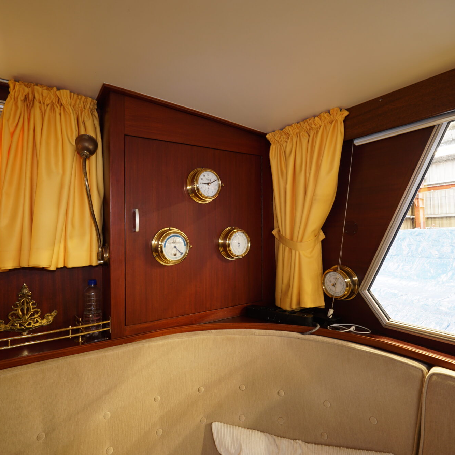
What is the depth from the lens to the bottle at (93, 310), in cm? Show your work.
Edges: (92, 279), (92, 341)
True size across the view ≈ 23.2 cm
Apparent size = 341 − 279 = 62 px
Focal length ≈ 280 px
Distance = focal length × true size ÷ apparent size = 280 × 23.2 ÷ 62 = 104.8 cm
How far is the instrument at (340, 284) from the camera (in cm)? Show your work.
Edges: (322, 283), (359, 283)
True size across the view ≈ 15.2 cm
Apparent size = 359 − 322 = 37 px
Distance = focal length × true size ÷ apparent size = 280 × 15.2 ÷ 37 = 115.0 cm
